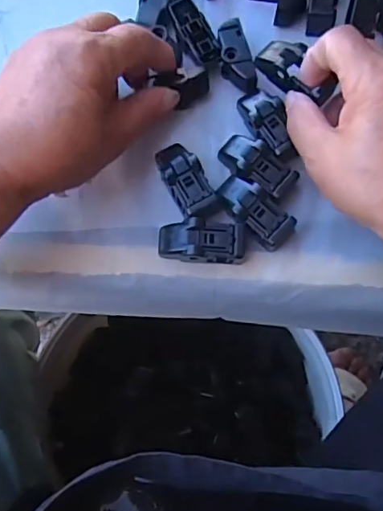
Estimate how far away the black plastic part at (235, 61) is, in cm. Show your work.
Edge pixels: (226, 21), (247, 95)
Physical size ~ 4.9 cm
Size in the image = sqrt((247 - 226)**2 + (95 - 21)**2) = 77 px
Focal length ~ 530 px
Distance = focal length * physical size / size in the image = 530 * 4.9 / 77 = 33.7 cm
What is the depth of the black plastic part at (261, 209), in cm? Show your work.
Edge pixels: (223, 182), (286, 239)
Physical size ~ 5.0 cm
Size in the image = sqrt((286 - 223)**2 + (239 - 182)**2) = 85 px
Distance = focal length * physical size / size in the image = 530 * 5.0 / 85 = 31.2 cm
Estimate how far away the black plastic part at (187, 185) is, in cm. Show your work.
Edge pixels: (168, 146), (205, 217)
Physical size ~ 4.8 cm
Size in the image = sqrt((205 - 168)**2 + (217 - 146)**2) = 80 px
Distance = focal length * physical size / size in the image = 530 * 4.8 / 80 = 31.8 cm
